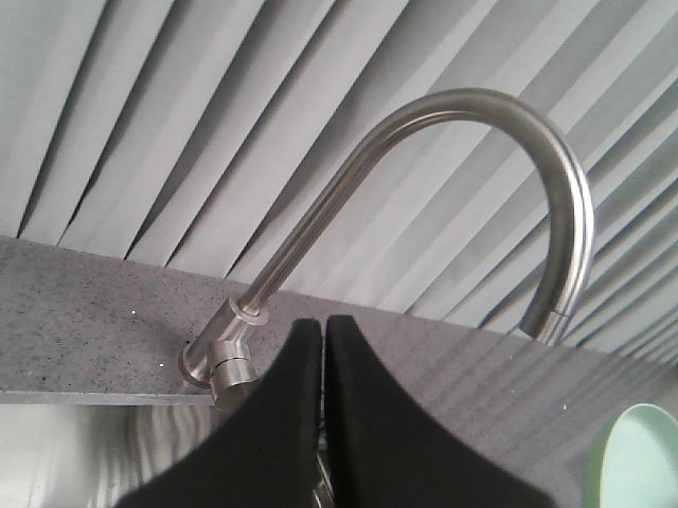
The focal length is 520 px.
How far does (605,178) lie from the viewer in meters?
0.821

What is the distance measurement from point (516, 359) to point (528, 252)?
25.9 cm

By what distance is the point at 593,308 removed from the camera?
3.870 feet

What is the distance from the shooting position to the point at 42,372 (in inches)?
16.60

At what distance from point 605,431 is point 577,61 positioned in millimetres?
446

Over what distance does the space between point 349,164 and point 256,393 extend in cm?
33.9

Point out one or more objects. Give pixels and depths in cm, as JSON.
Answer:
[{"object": "plate", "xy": [641, 460], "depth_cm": 44.3}, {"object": "faucet", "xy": [434, 109], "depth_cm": 37.2}]

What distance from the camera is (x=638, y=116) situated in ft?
2.445

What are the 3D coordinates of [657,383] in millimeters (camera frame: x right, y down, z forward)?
(927, 418, 1463)

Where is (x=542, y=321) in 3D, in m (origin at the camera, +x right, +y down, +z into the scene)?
(0.123, 0.049, 0.296)

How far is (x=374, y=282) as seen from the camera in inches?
31.58

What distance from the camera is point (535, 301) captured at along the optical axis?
30.2cm

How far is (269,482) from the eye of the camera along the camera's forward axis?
6.1cm

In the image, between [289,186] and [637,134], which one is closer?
[289,186]

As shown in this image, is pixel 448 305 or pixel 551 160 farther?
pixel 448 305

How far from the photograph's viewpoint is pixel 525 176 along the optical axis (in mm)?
748

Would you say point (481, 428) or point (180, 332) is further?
point (481, 428)

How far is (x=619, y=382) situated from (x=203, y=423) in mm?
1134
